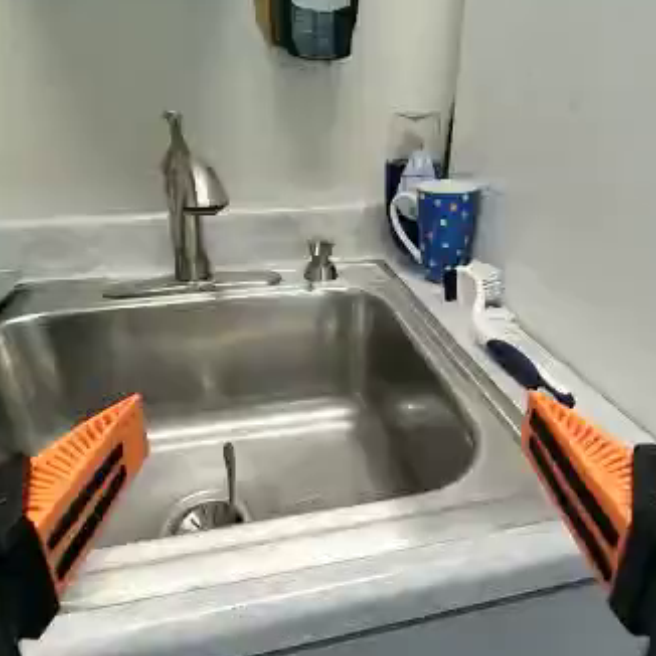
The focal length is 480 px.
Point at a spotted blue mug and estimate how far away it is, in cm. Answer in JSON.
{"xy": [443, 204], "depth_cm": 67.3}
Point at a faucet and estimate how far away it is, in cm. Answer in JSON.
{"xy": [194, 188], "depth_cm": 48.7}
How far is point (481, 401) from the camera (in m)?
0.467
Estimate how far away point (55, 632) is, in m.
0.277
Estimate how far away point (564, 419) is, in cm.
15.6
